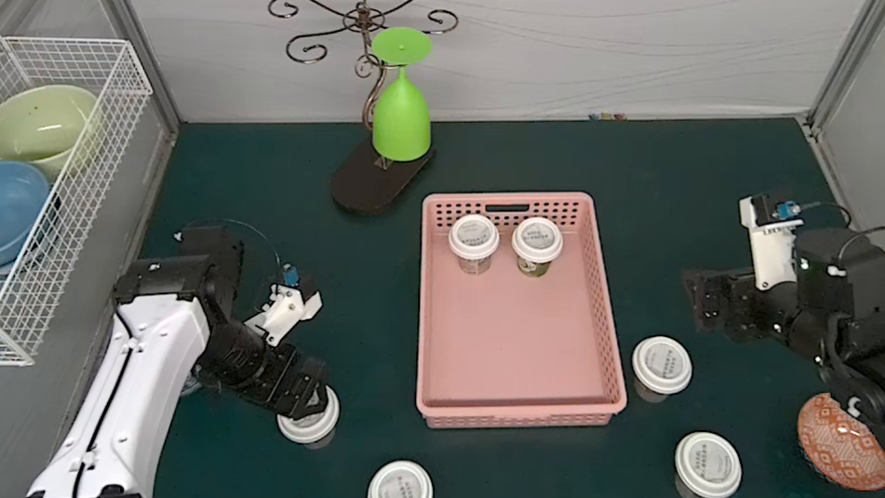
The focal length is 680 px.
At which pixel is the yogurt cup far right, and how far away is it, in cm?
(537, 240), 99.7 cm
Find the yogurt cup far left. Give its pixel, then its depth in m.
(475, 237), 0.992 m
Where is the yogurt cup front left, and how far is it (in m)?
(399, 496), 0.765 m
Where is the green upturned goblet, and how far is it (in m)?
(403, 139), 0.931 m
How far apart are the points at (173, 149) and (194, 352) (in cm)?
74.7
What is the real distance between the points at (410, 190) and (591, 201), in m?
0.302
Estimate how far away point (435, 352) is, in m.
0.946
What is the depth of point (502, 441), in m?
0.898
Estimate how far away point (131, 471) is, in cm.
43.5
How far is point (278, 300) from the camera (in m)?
0.746
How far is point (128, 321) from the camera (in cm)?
53.4
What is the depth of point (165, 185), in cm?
114.2
